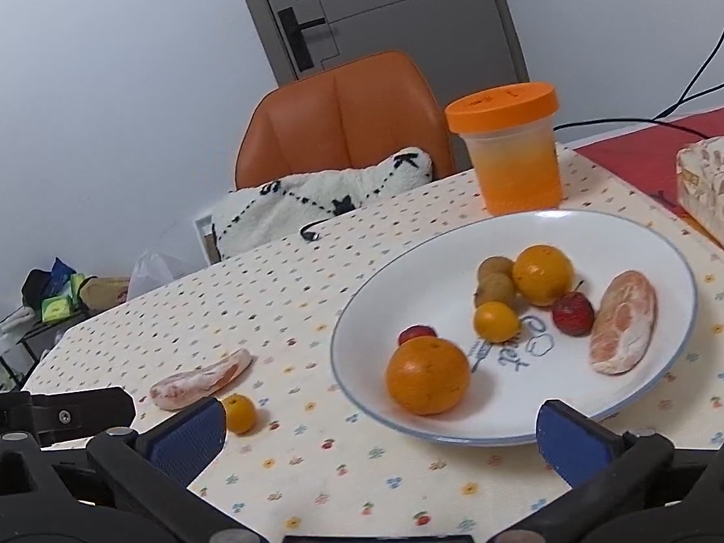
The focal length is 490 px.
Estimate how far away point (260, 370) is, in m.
0.348
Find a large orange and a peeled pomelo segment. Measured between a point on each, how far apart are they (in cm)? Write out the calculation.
Large orange: at (428, 377), depth ≈ 23.2 cm
Peeled pomelo segment: at (624, 320), depth ≈ 22.1 cm
Offset in the image plane ≈ 10.2 cm
Depth offset = 23.2 - 22.1 = 1.1 cm
Straight-line distance = √(offset in the image plane² + depth offset²) = √(10.2² + 1.1²) = 10.3 cm
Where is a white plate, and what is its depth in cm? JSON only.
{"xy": [658, 258], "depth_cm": 24.6}
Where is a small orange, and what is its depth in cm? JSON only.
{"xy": [239, 413], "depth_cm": 28.5}
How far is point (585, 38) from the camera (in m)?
1.148
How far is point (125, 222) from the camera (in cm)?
172.5
